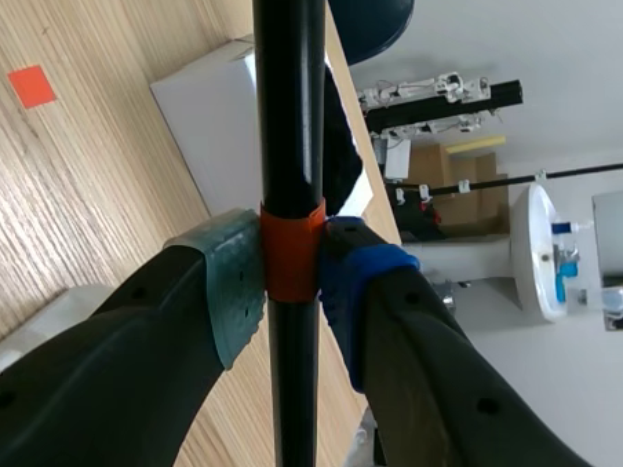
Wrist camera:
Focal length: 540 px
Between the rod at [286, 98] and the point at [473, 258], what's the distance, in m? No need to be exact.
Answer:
approximately 2.35 m
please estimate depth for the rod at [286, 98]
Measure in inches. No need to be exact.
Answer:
approximately 4 in
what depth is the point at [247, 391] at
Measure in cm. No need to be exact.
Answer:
approximately 42 cm
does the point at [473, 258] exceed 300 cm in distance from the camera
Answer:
nope
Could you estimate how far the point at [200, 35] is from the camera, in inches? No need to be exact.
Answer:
approximately 16 in
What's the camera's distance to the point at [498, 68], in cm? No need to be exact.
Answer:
approximately 187 cm
